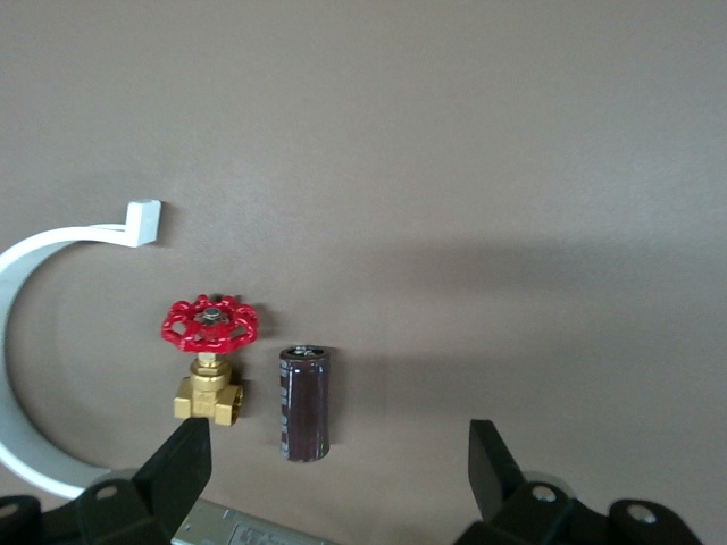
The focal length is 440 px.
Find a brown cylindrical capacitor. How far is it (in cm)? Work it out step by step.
Position in the image: (303, 363)
Endpoints: (304, 345), (304, 461)
Span in the image = 461 − 345 = 116 px
Actual span ≈ 6.6 cm
Depth = focal length × actual span / span in the image = 440 × 6.6 / 116 = 25.0 cm
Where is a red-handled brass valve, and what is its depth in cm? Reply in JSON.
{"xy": [210, 328], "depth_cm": 23.1}
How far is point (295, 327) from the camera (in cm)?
27.3
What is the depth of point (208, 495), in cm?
28.4
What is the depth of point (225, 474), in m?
0.282
